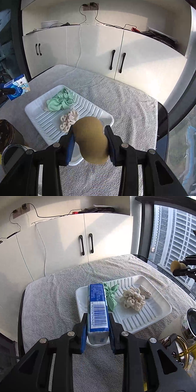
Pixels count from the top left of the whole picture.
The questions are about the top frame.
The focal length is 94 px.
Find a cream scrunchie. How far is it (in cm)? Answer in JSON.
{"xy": [68, 120], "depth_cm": 26.2}
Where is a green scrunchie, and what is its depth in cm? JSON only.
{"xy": [60, 102], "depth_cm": 31.4}
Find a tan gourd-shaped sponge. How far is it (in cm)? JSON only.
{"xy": [91, 140], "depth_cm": 8.8}
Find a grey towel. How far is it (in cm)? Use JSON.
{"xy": [120, 99], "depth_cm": 39.2}
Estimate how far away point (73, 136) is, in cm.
9.9
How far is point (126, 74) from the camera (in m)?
0.514
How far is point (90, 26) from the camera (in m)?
0.410
